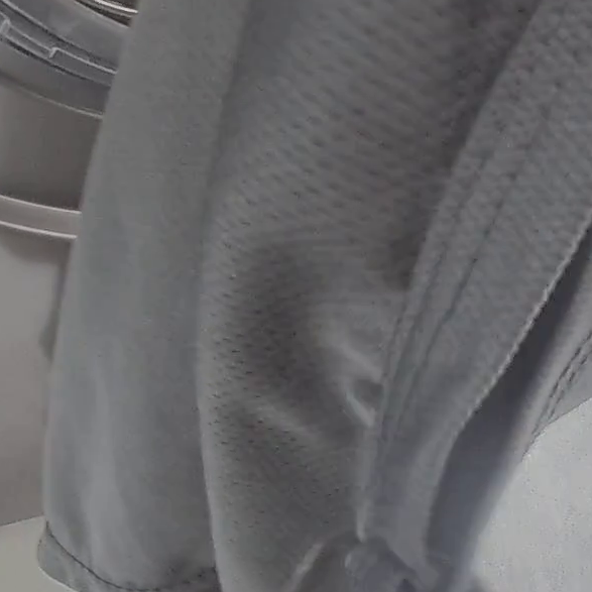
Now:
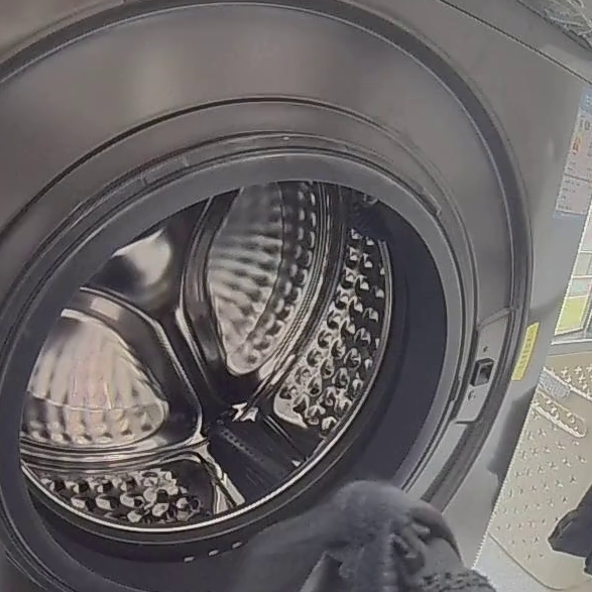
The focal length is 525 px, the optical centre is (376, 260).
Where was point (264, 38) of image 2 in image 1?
out of view
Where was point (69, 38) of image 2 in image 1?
out of view
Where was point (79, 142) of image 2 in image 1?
out of view
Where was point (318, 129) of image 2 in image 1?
out of view
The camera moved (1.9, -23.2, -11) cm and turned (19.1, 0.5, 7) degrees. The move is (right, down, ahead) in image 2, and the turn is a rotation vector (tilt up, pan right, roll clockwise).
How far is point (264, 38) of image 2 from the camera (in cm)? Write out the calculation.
Same point in image 1: out of view, so can't triangulate
Estimated depth: about 22.4 cm
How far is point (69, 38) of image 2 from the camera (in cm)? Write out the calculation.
Same point in image 1: out of view, so can't triangulate
Estimated depth: about 17.0 cm
